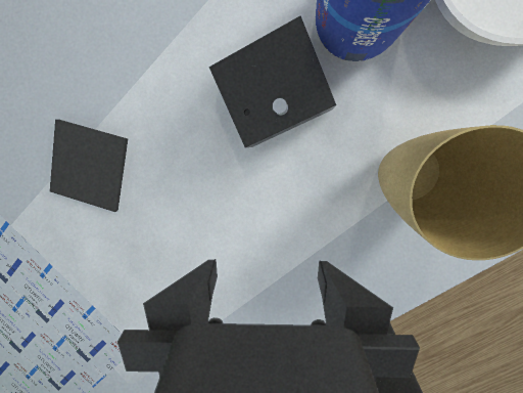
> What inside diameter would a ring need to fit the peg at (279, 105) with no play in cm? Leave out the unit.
1.0
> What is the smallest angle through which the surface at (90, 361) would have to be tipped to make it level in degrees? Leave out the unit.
0
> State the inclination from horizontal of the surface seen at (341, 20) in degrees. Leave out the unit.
90
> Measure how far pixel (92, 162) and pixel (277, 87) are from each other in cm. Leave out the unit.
19.2
